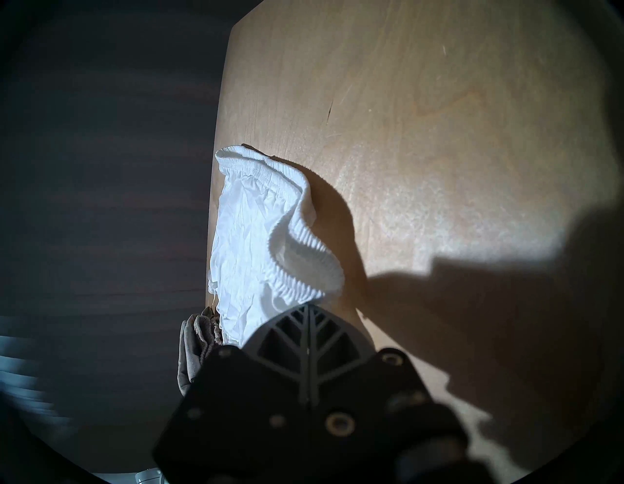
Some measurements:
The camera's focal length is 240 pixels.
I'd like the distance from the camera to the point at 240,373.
Around 0.066 metres.
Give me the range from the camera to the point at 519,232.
Around 0.061 metres.
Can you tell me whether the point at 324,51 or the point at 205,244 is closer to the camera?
The point at 324,51.
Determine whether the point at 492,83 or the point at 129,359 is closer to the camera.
The point at 492,83.
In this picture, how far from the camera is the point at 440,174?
Around 0.082 metres.
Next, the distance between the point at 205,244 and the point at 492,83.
Around 1.248 metres.
